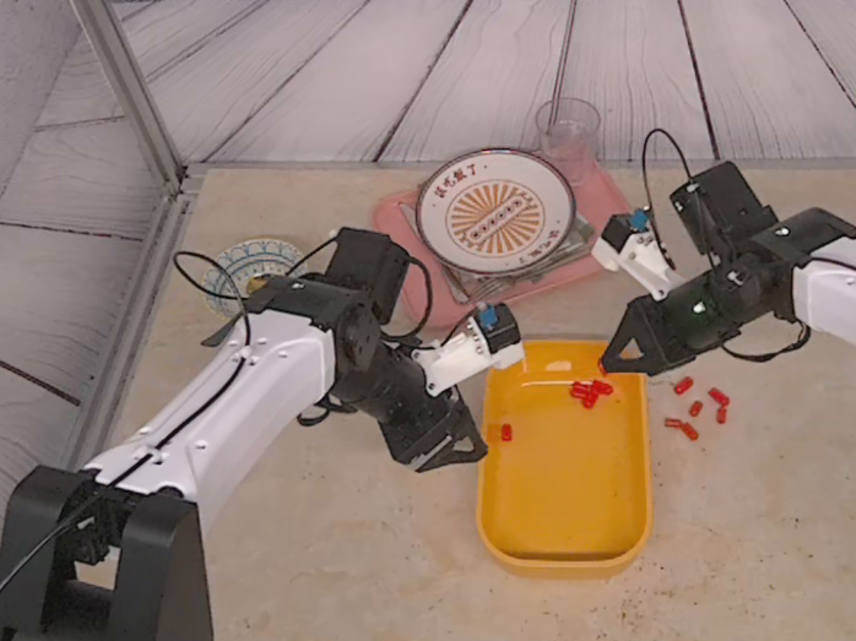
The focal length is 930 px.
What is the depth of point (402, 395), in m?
0.752
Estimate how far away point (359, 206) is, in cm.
120.7
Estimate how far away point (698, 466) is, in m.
0.962
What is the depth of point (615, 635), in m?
0.849
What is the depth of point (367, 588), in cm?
87.8
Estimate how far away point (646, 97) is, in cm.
119.3
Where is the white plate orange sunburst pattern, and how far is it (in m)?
(498, 211), 1.163 m
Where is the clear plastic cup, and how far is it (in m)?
(568, 128), 1.221 m
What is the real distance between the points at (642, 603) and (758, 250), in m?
0.389
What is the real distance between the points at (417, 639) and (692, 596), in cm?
25.8
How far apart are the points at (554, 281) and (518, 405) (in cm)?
16.9
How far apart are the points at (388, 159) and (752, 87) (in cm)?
49.7
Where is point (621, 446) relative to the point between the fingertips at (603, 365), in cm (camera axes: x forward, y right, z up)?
7.7, 2.2, -9.5
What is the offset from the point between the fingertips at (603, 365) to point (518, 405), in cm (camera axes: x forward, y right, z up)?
12.0, -8.7, -5.9
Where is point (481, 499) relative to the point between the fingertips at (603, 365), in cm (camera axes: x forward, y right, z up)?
-1.4, -11.6, -12.3
